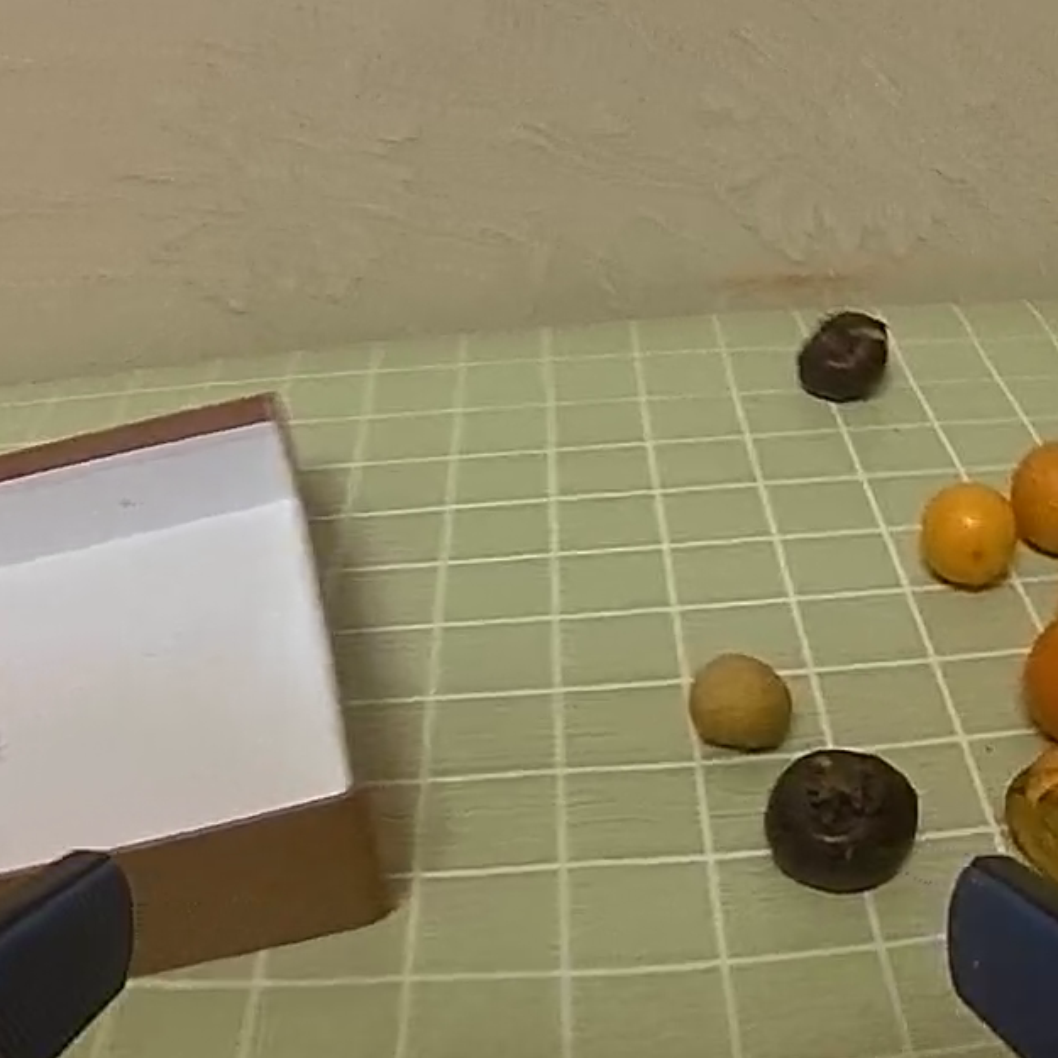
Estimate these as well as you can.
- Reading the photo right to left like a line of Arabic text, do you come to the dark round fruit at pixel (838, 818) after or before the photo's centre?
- Before
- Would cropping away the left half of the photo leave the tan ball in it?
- Yes
